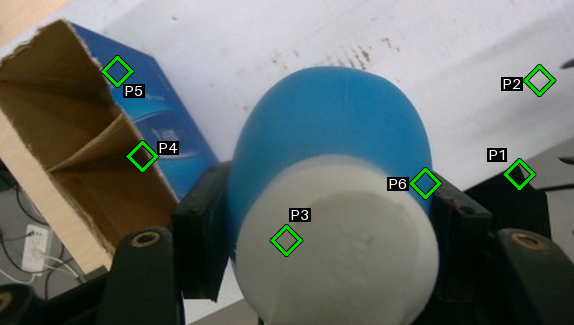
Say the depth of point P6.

About 8.4cm

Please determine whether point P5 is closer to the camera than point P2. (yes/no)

Yes

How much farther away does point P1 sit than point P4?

About 9.9cm

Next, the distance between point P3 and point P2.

About 50.5cm

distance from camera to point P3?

About 5.7cm

